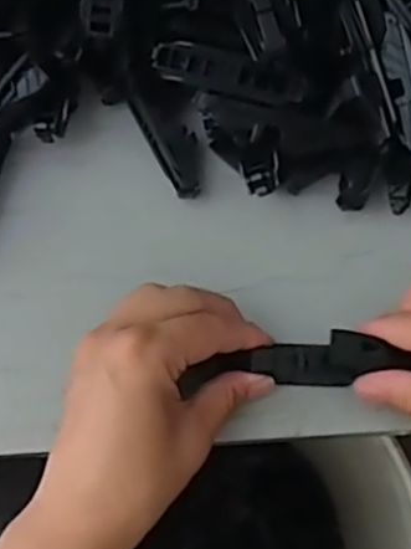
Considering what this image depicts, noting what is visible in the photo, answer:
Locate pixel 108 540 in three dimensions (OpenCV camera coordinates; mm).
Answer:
(-37, 102, 285)

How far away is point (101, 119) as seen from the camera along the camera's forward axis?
395 mm

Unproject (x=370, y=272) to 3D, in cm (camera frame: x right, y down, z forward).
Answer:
(8.1, -0.1, 37.5)

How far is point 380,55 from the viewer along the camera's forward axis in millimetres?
365

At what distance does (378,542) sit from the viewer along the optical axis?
0.784m

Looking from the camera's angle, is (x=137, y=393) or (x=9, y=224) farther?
(x=9, y=224)

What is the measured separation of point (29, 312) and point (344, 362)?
0.500ft

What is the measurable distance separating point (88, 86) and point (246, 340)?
0.531 ft

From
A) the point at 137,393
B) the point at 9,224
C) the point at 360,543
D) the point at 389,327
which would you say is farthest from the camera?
the point at 360,543

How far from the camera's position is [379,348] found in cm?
33.8

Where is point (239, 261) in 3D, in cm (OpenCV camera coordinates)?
(1.7, -0.6, 38.2)

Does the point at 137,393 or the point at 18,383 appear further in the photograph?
the point at 18,383

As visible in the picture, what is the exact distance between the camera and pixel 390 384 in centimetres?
33.1

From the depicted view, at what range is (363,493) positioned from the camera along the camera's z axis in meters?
0.797

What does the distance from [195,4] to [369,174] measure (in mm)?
117

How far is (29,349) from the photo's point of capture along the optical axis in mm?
359

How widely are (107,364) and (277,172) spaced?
0.128 meters

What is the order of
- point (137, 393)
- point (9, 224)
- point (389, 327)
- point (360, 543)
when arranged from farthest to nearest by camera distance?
point (360, 543)
point (9, 224)
point (389, 327)
point (137, 393)

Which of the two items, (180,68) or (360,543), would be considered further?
(360,543)

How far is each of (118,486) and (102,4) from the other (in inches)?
8.77

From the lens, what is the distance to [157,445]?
0.961 ft

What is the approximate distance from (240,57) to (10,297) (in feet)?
0.530

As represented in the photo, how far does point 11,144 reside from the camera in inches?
15.43
